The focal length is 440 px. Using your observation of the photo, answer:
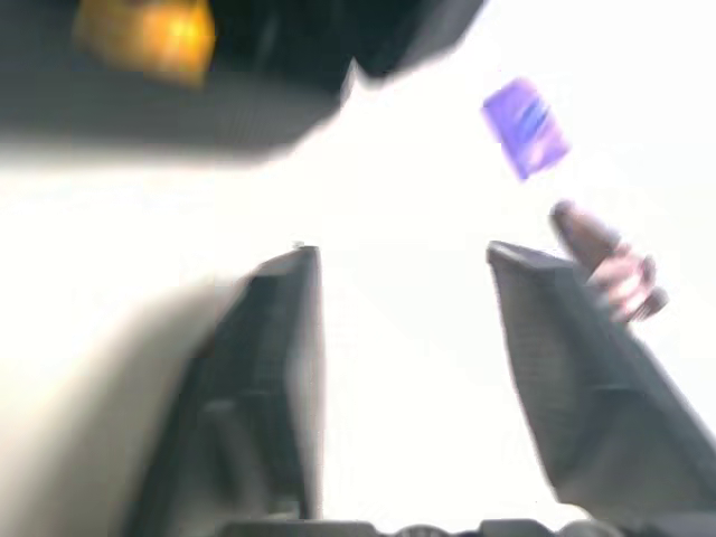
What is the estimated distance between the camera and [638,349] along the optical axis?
0.207 ft

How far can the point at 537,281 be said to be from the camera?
2.99 inches

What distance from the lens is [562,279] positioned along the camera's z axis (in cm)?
7.3

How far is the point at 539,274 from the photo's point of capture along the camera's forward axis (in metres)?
0.076

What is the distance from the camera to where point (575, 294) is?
7.0cm

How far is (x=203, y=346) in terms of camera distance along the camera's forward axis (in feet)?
0.217

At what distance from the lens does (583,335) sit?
0.214 ft

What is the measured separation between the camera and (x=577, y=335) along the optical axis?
0.216ft
